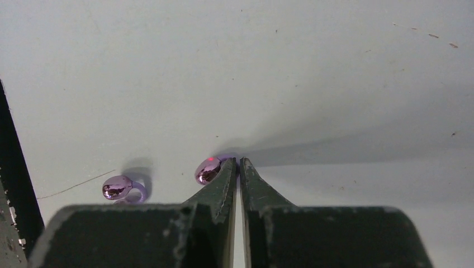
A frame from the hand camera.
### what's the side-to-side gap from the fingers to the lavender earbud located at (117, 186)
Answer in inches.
3.1 inches left.

